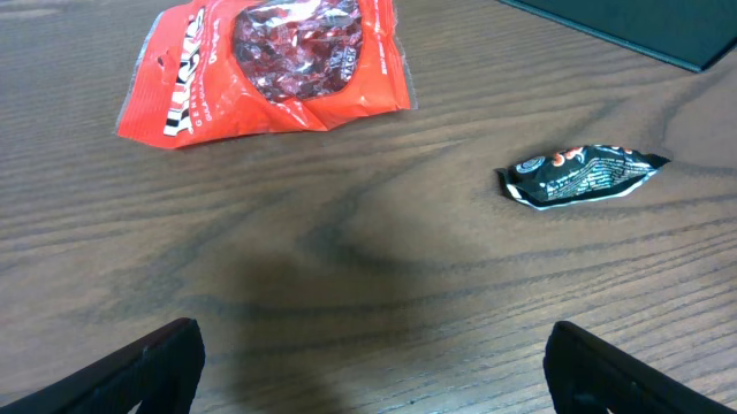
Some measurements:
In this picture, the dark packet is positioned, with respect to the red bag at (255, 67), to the right.
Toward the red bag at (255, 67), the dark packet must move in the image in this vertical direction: up.
